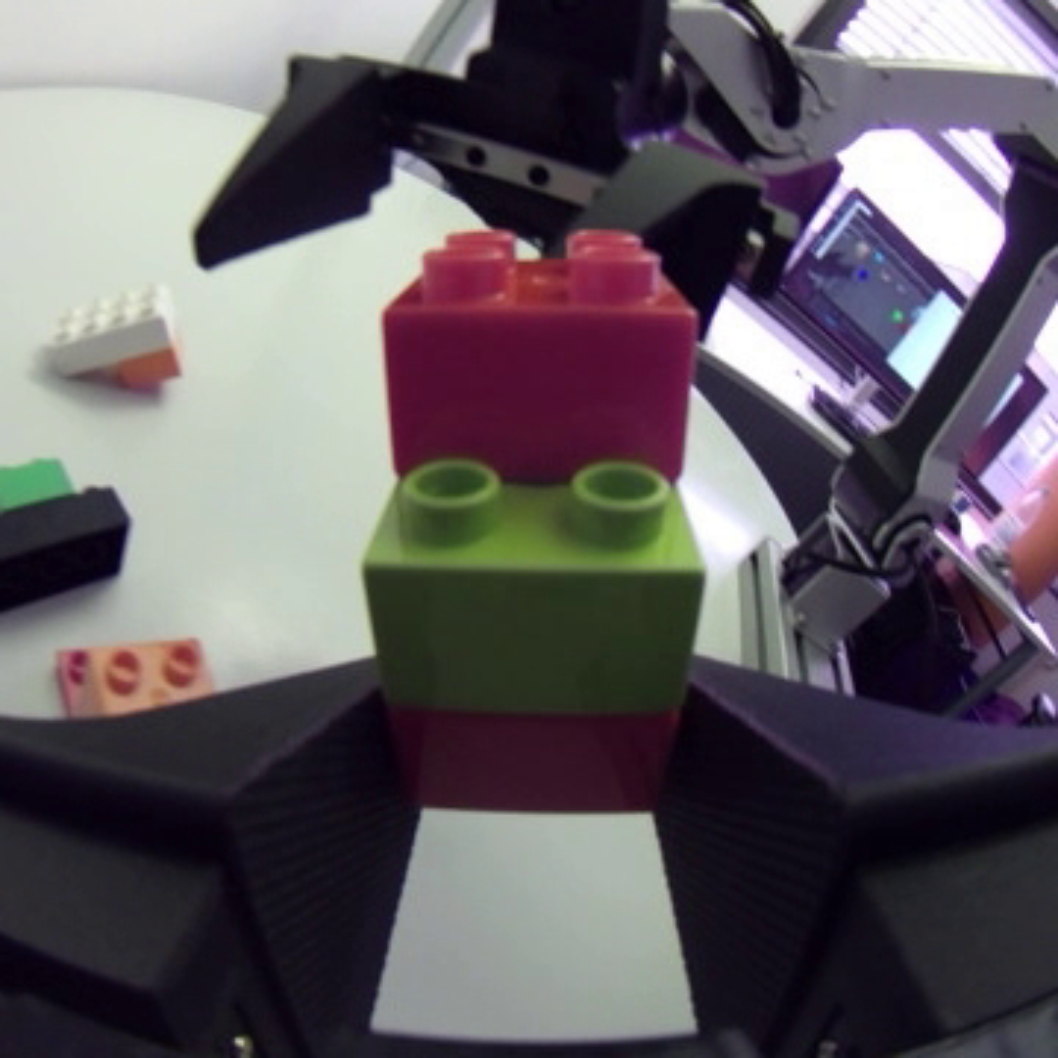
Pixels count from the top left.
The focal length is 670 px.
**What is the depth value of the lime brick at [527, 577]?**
3 inches

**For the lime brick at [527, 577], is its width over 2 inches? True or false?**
false

